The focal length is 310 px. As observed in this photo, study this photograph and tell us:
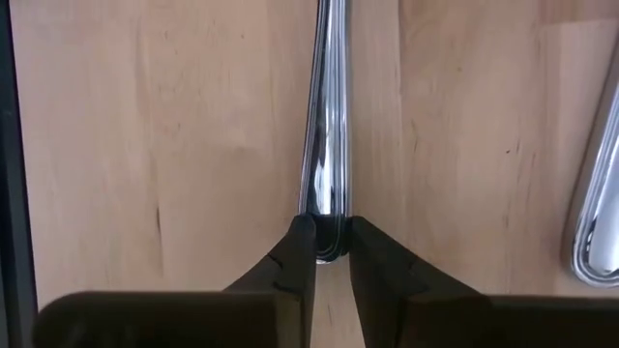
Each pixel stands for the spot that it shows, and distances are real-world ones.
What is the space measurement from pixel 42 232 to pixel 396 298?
110mm

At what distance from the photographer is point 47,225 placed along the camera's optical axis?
0.099 m

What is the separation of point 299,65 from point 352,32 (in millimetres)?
16

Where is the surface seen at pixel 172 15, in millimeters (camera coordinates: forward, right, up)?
(90, -39, 46)

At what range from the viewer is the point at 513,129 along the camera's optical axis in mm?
82

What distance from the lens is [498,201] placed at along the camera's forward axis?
8.5cm

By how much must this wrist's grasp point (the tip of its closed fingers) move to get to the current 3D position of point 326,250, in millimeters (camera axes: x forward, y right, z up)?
(-22, -5, -2)

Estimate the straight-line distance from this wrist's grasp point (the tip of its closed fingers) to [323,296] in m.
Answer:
0.026

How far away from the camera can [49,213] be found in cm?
9.9

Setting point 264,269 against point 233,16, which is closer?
point 264,269

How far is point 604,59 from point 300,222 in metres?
0.092

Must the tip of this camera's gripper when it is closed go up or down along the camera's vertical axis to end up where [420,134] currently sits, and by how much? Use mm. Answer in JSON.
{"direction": "up", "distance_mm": 29}

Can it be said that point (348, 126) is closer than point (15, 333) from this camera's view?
Yes

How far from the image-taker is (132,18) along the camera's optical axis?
3.57 inches

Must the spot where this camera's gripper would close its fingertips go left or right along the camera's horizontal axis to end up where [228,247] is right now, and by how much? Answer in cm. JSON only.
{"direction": "left", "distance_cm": 3.3}

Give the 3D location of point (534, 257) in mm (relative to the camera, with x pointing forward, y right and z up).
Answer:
(87, 64, -23)

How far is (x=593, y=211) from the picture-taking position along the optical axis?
0.083 meters

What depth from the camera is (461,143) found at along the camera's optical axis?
83mm

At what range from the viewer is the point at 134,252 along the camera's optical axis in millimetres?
99

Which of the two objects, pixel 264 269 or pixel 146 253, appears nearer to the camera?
pixel 264 269

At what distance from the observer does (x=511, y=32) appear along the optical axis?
80mm

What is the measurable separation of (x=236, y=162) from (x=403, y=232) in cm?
5.2

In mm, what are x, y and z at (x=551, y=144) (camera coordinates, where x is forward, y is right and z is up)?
(82, 65, 8)

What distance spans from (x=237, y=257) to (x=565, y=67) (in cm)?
10.1
